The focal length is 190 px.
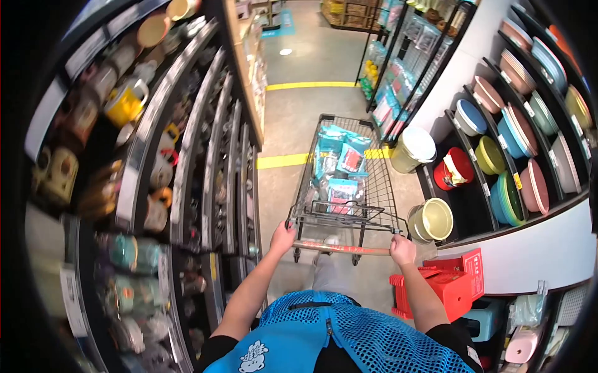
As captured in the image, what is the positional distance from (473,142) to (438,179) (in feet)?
1.730

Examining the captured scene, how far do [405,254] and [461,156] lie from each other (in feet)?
4.411

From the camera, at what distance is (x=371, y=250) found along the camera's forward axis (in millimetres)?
589

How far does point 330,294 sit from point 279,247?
0.656ft

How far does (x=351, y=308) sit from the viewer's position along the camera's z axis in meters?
0.316

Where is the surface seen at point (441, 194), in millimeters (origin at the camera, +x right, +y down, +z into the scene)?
(1210, 42, 1518)

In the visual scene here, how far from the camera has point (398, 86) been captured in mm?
1281

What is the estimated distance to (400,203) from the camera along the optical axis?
5.407 feet

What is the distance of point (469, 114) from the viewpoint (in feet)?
3.120

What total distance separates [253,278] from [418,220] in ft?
4.302

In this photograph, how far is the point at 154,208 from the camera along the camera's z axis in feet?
1.098

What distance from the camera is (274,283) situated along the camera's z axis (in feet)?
4.213

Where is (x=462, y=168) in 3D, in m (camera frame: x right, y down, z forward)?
(1.283, -0.180, 1.272)

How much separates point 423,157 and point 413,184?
0.401 m

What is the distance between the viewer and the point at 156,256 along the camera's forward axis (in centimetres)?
29.5

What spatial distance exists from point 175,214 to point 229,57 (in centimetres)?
87.5

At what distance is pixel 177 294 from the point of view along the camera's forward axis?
294 mm

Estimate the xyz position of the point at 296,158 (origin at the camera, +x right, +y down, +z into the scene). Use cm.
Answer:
(-14.7, -27.3, 167.7)
